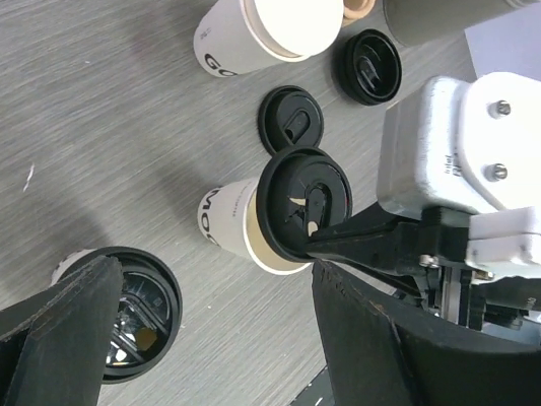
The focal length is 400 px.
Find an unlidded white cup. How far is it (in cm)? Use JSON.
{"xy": [276, 16], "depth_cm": 29.2}
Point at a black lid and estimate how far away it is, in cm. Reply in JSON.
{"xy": [289, 117], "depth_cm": 44.0}
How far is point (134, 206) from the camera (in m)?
0.375
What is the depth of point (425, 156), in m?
0.114
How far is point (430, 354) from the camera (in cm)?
6.7
